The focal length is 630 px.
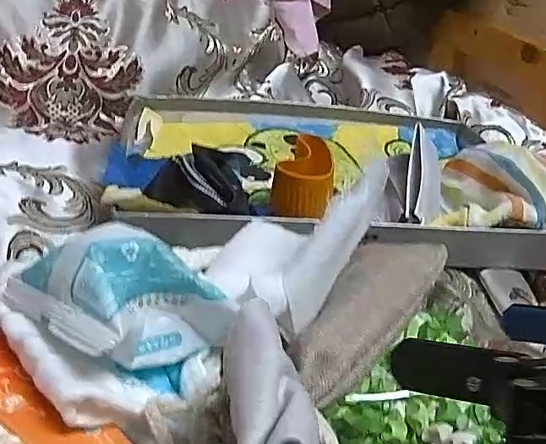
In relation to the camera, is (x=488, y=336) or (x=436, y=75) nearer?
(x=488, y=336)

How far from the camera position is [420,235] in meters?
0.432

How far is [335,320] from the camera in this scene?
0.835 feet

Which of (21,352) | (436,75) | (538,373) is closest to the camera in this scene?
(538,373)

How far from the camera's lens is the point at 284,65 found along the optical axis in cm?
73.0

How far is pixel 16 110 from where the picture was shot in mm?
557

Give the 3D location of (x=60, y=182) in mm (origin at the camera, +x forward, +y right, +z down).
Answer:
(475, -165, -34)

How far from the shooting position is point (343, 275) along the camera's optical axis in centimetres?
27.5

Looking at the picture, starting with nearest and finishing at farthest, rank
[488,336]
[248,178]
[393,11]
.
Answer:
[488,336], [248,178], [393,11]

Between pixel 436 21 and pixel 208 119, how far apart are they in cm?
42.2

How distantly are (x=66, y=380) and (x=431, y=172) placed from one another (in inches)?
13.70

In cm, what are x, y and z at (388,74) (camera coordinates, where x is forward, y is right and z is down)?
(73.7, 13.6, -18.0)

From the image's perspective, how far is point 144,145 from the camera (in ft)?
1.823

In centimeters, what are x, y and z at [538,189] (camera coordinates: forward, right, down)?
(45.6, 20.3, -3.0)

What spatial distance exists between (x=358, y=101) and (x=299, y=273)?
1.624ft

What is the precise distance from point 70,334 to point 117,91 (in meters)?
0.454

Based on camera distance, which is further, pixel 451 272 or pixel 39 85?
pixel 39 85

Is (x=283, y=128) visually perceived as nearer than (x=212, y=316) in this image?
No

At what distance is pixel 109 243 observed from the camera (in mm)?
225

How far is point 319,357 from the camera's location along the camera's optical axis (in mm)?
239

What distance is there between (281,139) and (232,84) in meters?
0.126

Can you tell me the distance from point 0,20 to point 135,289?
45.6 centimetres

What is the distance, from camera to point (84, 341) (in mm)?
203
